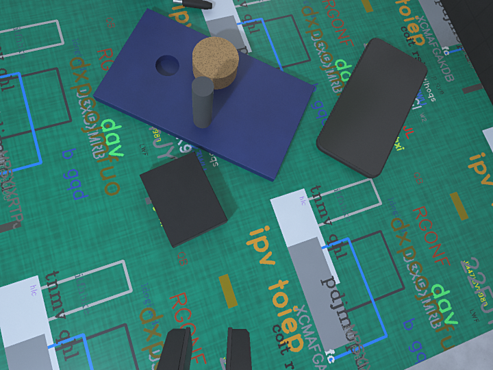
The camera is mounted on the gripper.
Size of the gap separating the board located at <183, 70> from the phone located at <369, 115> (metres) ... 0.024
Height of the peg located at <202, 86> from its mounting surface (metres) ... 0.067
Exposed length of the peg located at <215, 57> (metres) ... 0.022
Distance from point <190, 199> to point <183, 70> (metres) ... 0.133
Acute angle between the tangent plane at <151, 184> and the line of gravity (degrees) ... 90
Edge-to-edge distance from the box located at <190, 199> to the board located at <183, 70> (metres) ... 0.011
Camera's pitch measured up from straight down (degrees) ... 15
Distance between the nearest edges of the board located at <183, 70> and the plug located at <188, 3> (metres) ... 0.023
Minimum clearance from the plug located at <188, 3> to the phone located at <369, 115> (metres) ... 0.167
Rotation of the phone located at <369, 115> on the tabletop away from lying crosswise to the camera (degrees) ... 61
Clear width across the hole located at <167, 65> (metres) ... 0.024
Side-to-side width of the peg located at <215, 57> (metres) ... 0.045
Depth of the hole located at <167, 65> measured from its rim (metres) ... 0.009
